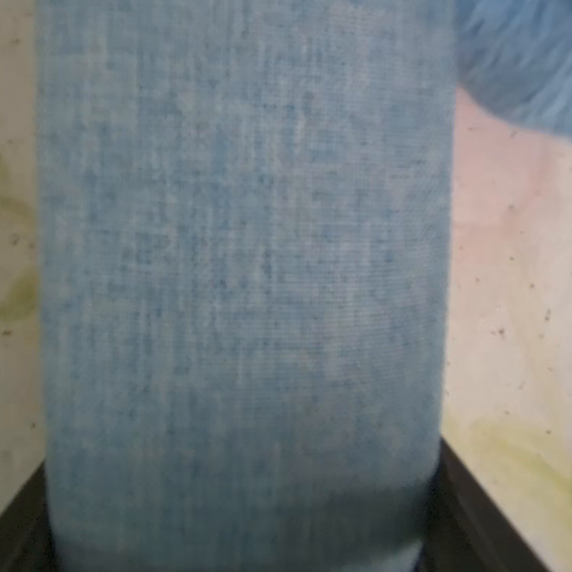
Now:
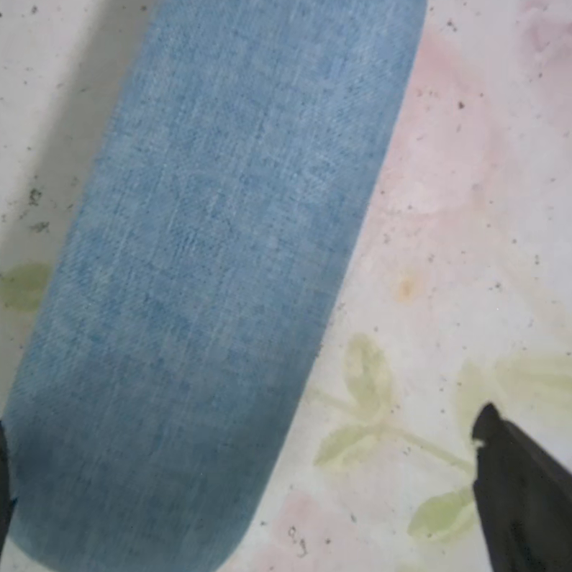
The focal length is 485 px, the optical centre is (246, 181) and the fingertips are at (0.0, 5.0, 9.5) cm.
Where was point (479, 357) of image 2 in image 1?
[459, 409]
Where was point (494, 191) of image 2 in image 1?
[528, 220]
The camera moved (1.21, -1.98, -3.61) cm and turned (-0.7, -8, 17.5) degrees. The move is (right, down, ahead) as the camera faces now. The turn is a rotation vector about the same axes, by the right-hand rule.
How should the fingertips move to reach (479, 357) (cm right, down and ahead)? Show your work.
In image 1: (459, 409)
Lens distortion: small
Without the rotation = (459, 409) rotated by (0.7, 8, -17.5) degrees = (608, 330)
Disparity in x = 608 - 479 = 129 px
Pixels from centre = 608 - 246 = 362 px
Depth = (focal length · move right - pixels from centre · move ahead) / disparity = (485 · 1.21 - 362 · (-3.61)) / 129 = (586.85 - (-1306.82)) / 129 = 1893.67 / 129 = 14.7 cm
Right of the camera ≈ 7.1 cm
Down from the camera ≈ 5.0 cm
Offset = (right, down, depth) - fingertips = (7.1, 5.0, 14.7) - (0.0, 5.0, 9.5) = (7.1, 0.0, 5.2) cm
Would the fingertips close on that exact spot? no
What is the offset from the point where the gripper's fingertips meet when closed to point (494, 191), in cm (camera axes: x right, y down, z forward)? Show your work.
In image 1: (528, 220)
Lens distortion: small
Without the rotation = (528, 220) rotated by (0.7, 8, -17.5) degrees = (624, 112)
Disparity in x = 624 - 494 = 130 px
Pixels from centre = 624 - 246 = 378 px
Depth = (focal length · move right - pixels from centre · move ahead) / disparity = (485 · 1.21 - 378 · (-3.61)) / 130 = (586.85 - (-1364.58)) / 130 = 1951.43 / 130 = 15.0 cm
Right of the camera = (x - centre x) · depth / focal length = (494 - 246) · 15.0 / 485 = 7.7 cm
Down from the camera = (y - centre y) · depth / focal length = (191 - 181) · 15.0 / 485 = 0.3 cm
Offset = (right, down, depth) - fingertips = (7.7, 0.3, 15.0) - (0.0, 5.0, 9.5) = (7.7, -4.7, 5.5) cm
Would the fingertips close on that exact spot? no
